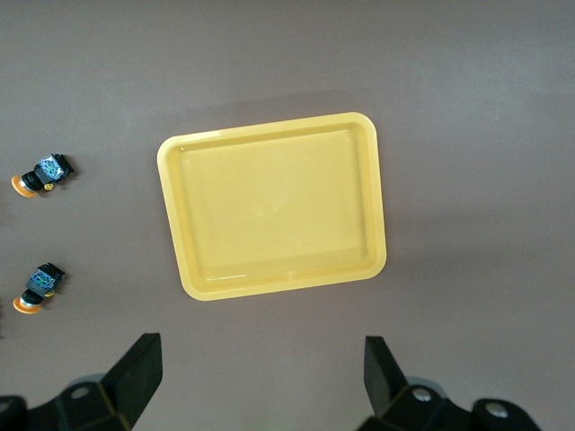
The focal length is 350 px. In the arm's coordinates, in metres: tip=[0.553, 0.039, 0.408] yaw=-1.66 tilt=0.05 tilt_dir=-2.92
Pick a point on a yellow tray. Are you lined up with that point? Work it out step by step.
Yellow tray: pixel (274, 206)
Spot straight below the gripper: (277, 213)
Offset right in the picture: about -0.004 m
Offset up in the picture: about 0.012 m
Picture right, in the arm's axes = (cos(yaw), sin(yaw)) = (cos(-1.66), sin(-1.66)) = (-0.089, -0.996)
Picture up, in the arm's axes = (-sin(yaw), cos(yaw)) = (0.996, -0.089)
Move = offset right * picture right + offset up * picture up = -0.004 * (-0.089, -0.996) + 0.012 * (0.996, -0.089) = (0.012, 0.003) m
Goal = tip + move = (0.553, 0.039) + (0.012, 0.003) = (0.565, 0.042) m
Distance to move = sqrt(0.012^2 + 0.003^2) = 0.012 m
Lined up (within 0.02 m)? 0.012 < 0.02, so yes
